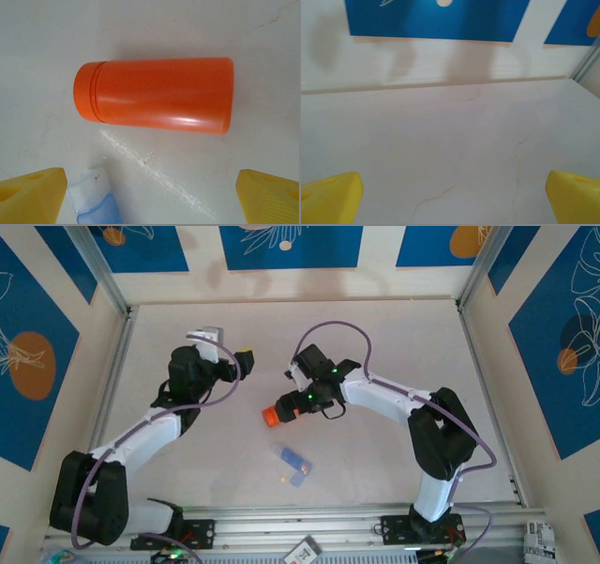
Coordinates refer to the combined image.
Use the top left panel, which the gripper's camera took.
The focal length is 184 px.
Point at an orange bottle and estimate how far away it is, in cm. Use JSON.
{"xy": [154, 95], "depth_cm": 11.3}
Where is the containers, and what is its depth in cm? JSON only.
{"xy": [93, 203], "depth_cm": 16.6}
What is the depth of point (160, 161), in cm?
17.1
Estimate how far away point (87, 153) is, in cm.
19.7
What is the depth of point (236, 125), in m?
0.147
